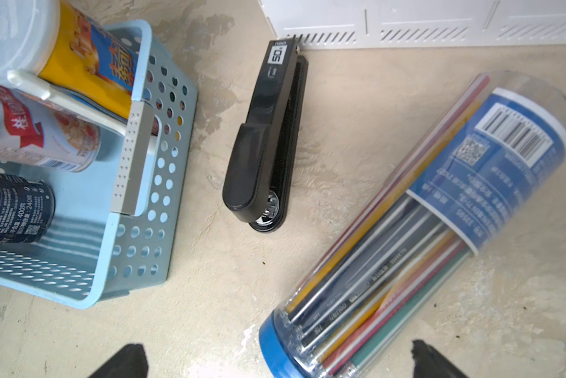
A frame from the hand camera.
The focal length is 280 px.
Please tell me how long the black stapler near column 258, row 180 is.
14.7 centimeters
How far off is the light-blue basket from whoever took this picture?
19.9 centimeters
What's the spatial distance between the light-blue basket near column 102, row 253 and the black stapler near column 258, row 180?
12.1 centimeters
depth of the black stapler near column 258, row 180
19.6 centimeters
